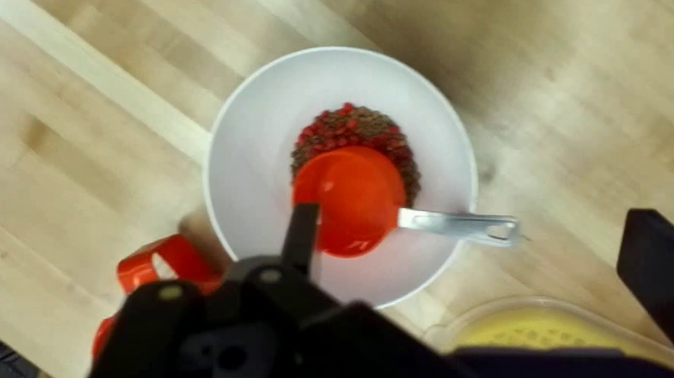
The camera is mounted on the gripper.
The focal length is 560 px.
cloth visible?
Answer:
No.
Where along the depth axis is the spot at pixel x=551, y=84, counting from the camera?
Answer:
Approximately 15.1 inches.
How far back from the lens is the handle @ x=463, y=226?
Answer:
Approximately 13.4 inches.
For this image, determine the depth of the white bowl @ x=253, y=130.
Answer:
Approximately 15.0 inches.
